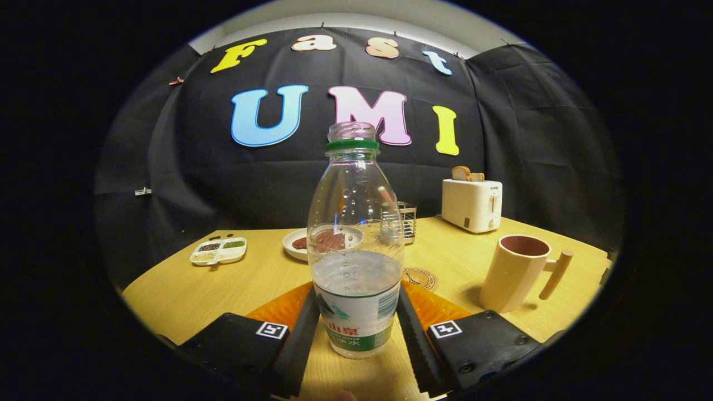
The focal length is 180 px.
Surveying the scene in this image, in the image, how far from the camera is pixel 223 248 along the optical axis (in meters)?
0.36

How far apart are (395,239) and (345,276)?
37mm

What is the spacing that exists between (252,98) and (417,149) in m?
0.75

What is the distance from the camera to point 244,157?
541 millimetres

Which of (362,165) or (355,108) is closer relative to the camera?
(362,165)

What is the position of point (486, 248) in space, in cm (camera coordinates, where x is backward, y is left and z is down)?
(-34.9, -29.6, 11.1)

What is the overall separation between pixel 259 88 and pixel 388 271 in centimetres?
84.6

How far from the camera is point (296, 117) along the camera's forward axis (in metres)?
0.57

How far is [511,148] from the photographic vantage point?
0.76m

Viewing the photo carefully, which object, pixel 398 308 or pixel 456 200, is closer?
pixel 398 308

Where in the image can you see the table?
[184,295]

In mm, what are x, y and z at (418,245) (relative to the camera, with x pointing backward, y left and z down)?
(-397, -130, 100)

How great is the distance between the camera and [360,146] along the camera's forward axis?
0.09 meters

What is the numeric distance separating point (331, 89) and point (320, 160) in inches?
14.02

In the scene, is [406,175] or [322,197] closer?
[322,197]

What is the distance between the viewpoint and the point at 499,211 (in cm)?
44.6

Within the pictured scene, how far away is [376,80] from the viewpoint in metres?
0.64

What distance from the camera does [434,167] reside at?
77.6 centimetres
